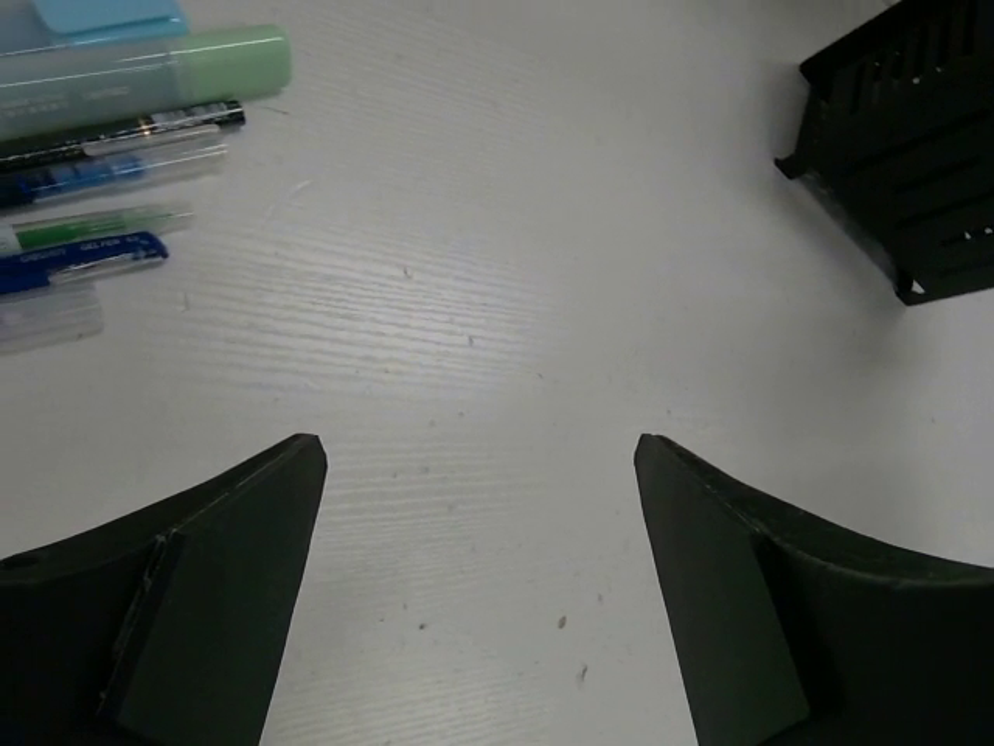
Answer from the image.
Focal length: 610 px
### Suppose two grippers wait at opposite side edges of the image. Which one, left or right, has the shorter reach to the pen at (135, 132)?
left

### Compared with panning right, does panning the camera left carry more or less chance of the pen at (135, 132) blocking the middle of the view?
more

### Does the left half of the photo contain more or less of the green highlighter at (157, 218) than the right half?
more

